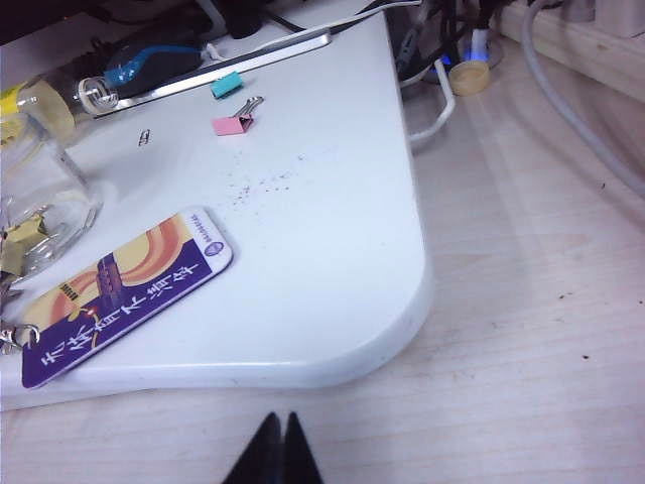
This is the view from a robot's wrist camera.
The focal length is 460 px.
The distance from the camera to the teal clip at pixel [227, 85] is 38.1 cm.
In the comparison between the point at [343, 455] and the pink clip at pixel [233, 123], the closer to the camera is the point at [343, 455].
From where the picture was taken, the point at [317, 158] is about 27.2 cm away.
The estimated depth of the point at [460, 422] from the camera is 19.5 cm.
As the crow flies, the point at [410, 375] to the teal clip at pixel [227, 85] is 28.1 cm.
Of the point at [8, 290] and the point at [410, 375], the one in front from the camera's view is the point at [410, 375].
